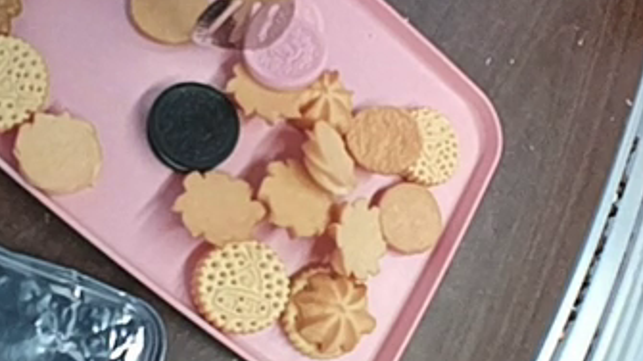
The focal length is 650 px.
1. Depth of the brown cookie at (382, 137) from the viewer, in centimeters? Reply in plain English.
The brown cookie at (382, 137) is at a depth of 35.7cm.
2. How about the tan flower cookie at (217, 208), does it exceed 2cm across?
Yes.
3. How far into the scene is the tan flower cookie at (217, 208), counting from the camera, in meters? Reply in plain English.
The tan flower cookie at (217, 208) sits 0.306m from the camera.
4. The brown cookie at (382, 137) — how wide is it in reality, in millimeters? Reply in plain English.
The brown cookie at (382, 137) is approximately 43mm in width.
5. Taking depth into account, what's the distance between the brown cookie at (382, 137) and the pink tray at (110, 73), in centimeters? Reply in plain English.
Between the brown cookie at (382, 137) and the pink tray at (110, 73), the distance is 15.2cm.
